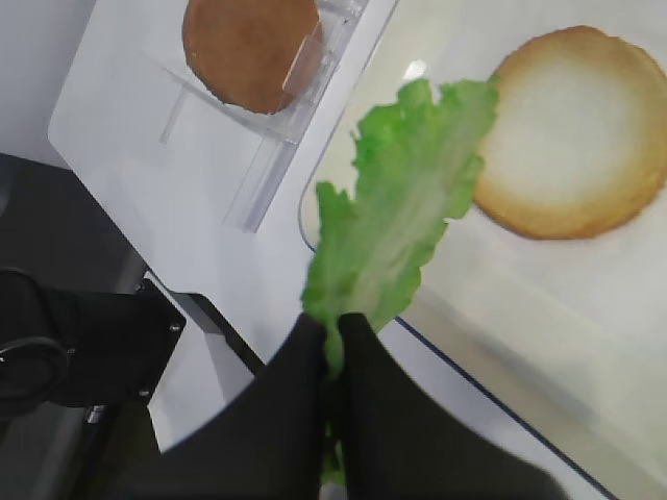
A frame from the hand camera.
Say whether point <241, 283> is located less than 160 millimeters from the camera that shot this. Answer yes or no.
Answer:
no
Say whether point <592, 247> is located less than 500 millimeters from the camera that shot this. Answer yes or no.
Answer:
yes
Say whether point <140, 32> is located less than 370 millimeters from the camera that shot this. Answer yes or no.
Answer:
no
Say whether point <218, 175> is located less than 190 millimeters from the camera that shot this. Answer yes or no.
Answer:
no
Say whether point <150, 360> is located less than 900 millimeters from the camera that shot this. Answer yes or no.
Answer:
yes
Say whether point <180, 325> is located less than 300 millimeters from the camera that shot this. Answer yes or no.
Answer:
no
